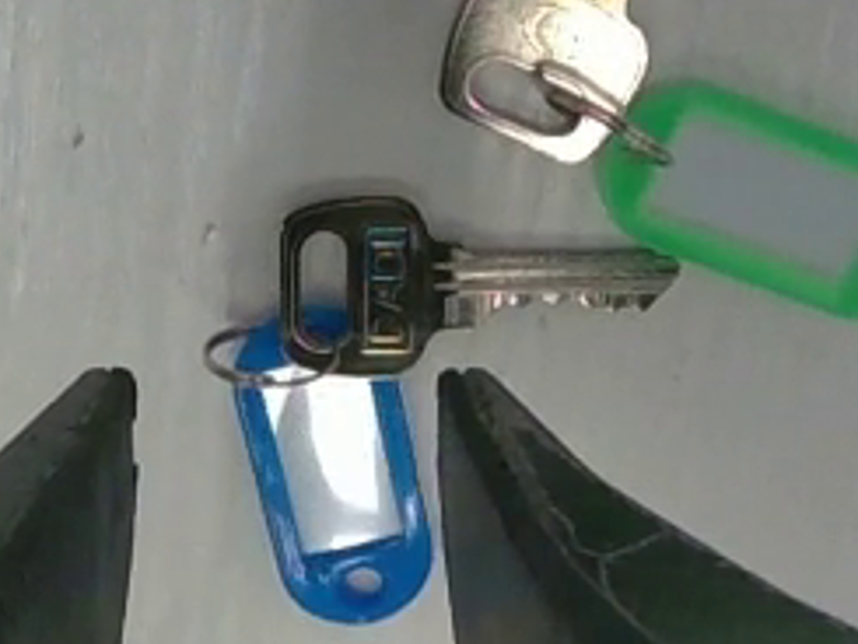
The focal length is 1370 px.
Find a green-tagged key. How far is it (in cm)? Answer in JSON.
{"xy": [775, 201], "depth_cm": 17.6}
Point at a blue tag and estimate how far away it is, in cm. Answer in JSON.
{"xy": [341, 453], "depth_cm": 18.9}
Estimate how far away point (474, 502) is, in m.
0.118
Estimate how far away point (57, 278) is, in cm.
18.1
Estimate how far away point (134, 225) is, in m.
0.179
